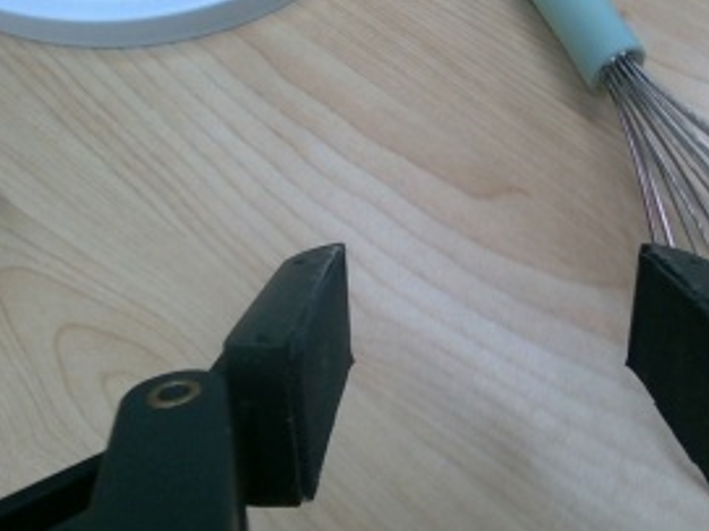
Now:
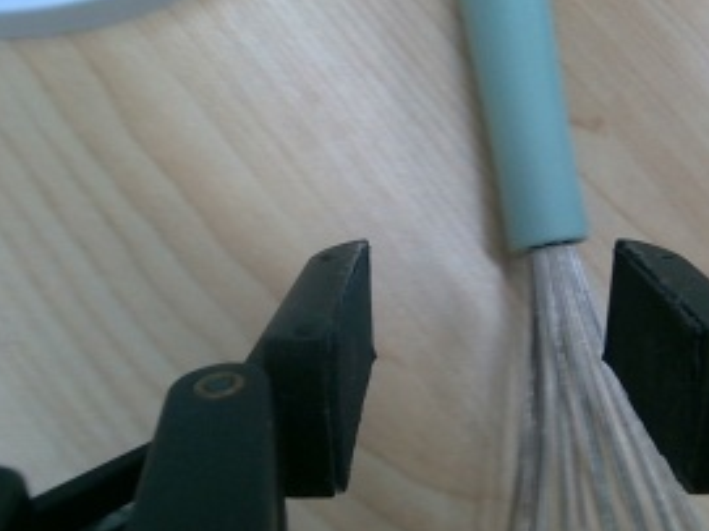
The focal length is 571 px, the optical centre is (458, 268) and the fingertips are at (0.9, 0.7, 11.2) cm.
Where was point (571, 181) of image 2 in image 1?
[617, 15]
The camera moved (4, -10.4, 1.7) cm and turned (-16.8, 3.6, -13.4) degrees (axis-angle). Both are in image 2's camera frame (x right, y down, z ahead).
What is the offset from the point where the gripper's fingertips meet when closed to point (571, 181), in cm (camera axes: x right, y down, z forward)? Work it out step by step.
In image 1: (617, 15)
Lens distortion: small
Corrected for the turn = (617, 15) rotated by (16.8, -3.6, 13.4) degrees = (690, -161)
Disparity in y = -161 - 181 = -342 px
Pixels from centre = -161 - 268 = -429 px
Depth = (focal length · move down - pixels from centre · move ahead) / disparity = (571 · (-10.4) - (-429) · 1.7) / (-342) = (-5938.4 - (-729.3)) / (-342) = -5209.1 / (-342) = 15.2 cm
Right of the camera = (x - centre x) · depth / focal length = (571 - 458) · 15.2 / 571 = 3.0 cm
Down from the camera = (y - centre y) · depth / focal length = (181 - 268) · 15.2 / 571 = -2.3 cm
From the fingertips = (right, down, depth) - fingertips = (3.0, -2.3, 15.2) - (0.9, 0.7, 11.2) = (2.1, -3.0, 4.0) cm
Would the fingertips close on that exact spot? no
